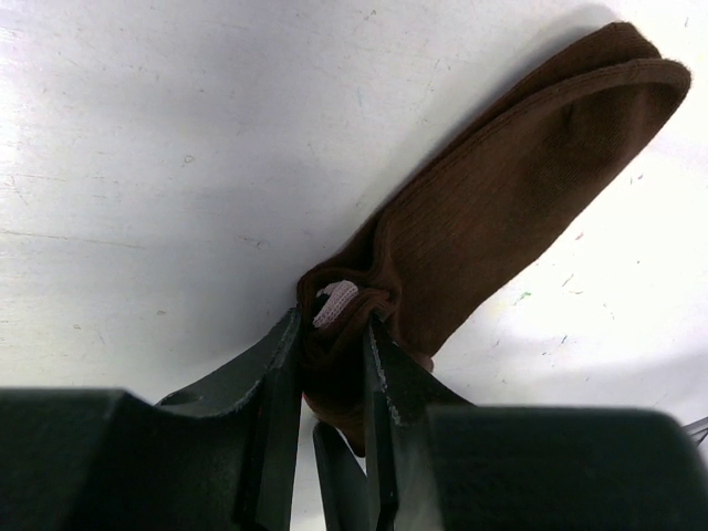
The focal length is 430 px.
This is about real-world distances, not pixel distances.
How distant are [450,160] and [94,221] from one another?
0.110 m

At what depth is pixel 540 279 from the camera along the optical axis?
0.217 meters

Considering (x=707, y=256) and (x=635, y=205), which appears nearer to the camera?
(x=635, y=205)

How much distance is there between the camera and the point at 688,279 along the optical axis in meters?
0.303

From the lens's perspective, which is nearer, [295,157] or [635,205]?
[295,157]

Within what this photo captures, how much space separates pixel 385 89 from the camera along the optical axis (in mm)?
127

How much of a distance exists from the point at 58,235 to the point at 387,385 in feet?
0.294

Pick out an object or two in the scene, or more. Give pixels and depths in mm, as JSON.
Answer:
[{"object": "brown sock", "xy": [509, 199], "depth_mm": 171}]

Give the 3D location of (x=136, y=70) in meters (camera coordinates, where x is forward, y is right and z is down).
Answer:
(0.097, -0.049, -0.045)

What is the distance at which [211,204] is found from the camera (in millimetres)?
121

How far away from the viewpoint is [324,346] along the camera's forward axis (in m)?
0.148

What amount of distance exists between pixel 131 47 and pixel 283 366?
0.079 meters

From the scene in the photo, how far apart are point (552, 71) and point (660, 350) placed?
0.308 m

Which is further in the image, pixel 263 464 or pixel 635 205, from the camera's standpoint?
pixel 635 205

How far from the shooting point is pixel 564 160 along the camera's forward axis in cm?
16.9

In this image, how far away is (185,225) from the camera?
0.121m

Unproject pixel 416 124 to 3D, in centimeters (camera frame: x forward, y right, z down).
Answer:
(13.8, 2.1, -4.6)

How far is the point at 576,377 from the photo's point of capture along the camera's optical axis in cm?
30.1
